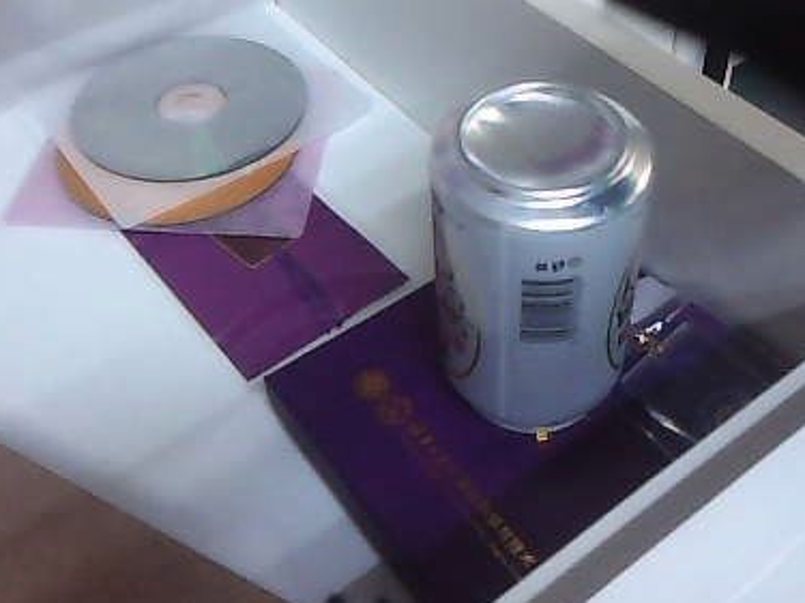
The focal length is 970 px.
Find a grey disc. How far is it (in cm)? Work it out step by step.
Location: (151, 119)
Opposite edges: (74, 108), (305, 108)
Span in the image = 305 − 74 = 231 px
Actual span ≈ 11.9 cm
Depth = focal length × actual span ÷ span in the image = 970 × 11.9 ÷ 231 = 50.0 cm
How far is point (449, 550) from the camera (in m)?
0.310
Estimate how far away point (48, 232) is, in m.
0.452
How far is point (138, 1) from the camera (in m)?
0.528
